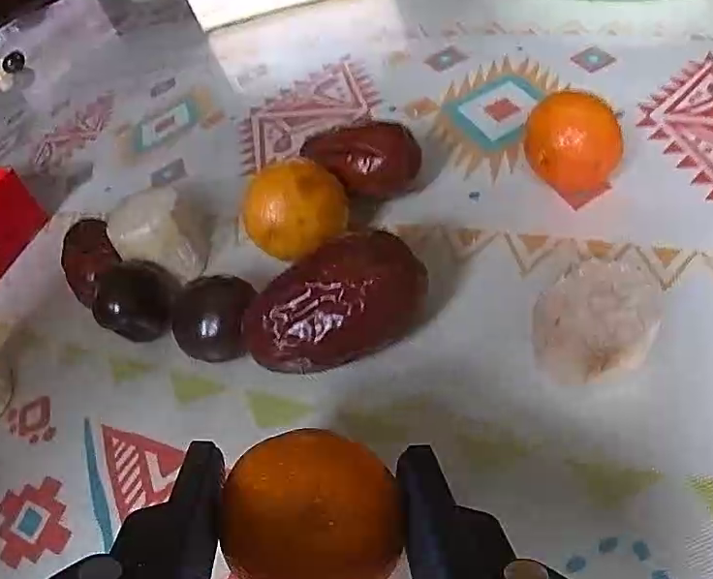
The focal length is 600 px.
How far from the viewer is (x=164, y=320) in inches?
7.31

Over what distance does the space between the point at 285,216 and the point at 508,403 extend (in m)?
0.085

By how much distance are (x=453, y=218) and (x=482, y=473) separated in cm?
9.0

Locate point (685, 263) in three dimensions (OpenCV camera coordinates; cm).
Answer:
(9.7, -0.8, 15.6)

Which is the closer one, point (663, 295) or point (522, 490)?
point (522, 490)

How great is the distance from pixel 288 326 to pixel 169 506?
67mm

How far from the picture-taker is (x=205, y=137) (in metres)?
0.285

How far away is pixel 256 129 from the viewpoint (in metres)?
0.273

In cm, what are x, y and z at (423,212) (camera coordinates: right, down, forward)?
(2.3, -2.6, 20.1)

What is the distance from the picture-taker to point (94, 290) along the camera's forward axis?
18.6 cm

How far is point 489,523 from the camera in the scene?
0.090 m

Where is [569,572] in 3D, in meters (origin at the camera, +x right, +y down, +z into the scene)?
(0.047, 0.060, 0.112)

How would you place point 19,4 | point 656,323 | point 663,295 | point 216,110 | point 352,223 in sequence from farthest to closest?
1. point 19,4
2. point 216,110
3. point 352,223
4. point 663,295
5. point 656,323

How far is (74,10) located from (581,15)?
683 mm

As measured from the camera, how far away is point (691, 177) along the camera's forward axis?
176 millimetres

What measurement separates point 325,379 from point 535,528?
0.072 metres

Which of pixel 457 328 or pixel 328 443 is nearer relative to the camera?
pixel 328 443

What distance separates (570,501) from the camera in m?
0.123

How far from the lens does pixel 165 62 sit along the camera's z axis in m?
0.384

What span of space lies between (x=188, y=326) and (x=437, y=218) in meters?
0.088

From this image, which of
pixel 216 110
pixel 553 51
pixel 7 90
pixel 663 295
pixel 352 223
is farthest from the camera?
pixel 7 90

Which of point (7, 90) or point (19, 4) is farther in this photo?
point (19, 4)

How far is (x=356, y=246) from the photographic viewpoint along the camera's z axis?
0.154 meters
